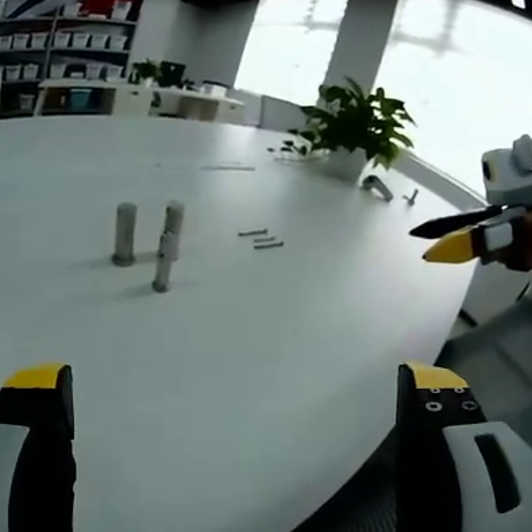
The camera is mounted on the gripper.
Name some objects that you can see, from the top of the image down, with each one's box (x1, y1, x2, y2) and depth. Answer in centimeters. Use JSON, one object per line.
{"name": "white storage bin", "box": [53, 30, 72, 49], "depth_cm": 335.0}
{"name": "white storage bin", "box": [72, 32, 90, 49], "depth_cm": 354.3}
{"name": "white storage bin", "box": [109, 35, 127, 51], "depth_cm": 392.8}
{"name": "green potted plant", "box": [132, 59, 161, 86], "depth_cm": 287.4}
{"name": "white storage bin", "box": [50, 62, 68, 78], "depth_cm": 368.7}
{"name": "white storage bin", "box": [22, 63, 39, 80], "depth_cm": 341.8}
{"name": "white storage bin", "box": [86, 63, 104, 80], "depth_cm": 400.7}
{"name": "white storage bin", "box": [107, 65, 124, 81], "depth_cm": 423.0}
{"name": "green potted plant", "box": [281, 77, 415, 181], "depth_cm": 86.0}
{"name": "white office desk", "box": [35, 78, 244, 123], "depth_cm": 257.3}

